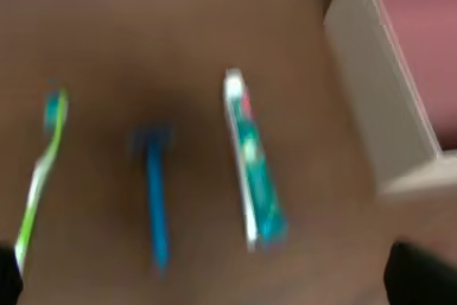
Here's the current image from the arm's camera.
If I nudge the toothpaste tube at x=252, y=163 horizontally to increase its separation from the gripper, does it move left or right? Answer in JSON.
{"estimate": "right"}
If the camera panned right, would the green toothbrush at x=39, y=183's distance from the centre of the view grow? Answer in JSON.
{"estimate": "yes"}
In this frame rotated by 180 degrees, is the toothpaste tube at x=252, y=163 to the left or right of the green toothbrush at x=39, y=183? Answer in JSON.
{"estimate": "left"}
